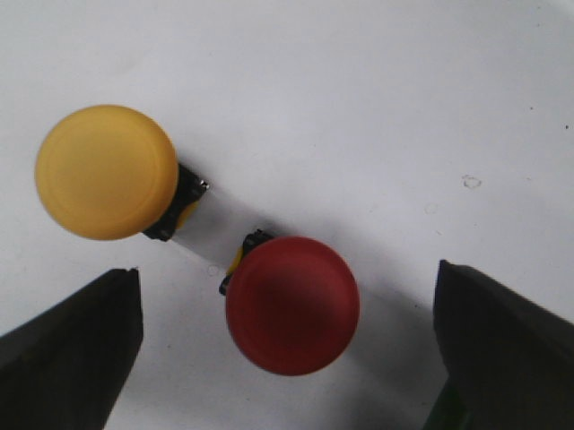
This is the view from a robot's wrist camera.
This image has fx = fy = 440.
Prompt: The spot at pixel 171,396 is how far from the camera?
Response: Roughly 191 millimetres.

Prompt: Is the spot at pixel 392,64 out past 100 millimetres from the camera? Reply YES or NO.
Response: YES.

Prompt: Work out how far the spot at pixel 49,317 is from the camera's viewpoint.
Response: Roughly 80 millimetres.

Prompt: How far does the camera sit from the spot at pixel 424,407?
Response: Roughly 200 millimetres.

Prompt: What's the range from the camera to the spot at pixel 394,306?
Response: Roughly 203 millimetres.

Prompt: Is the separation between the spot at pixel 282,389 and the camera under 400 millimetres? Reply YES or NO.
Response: YES.

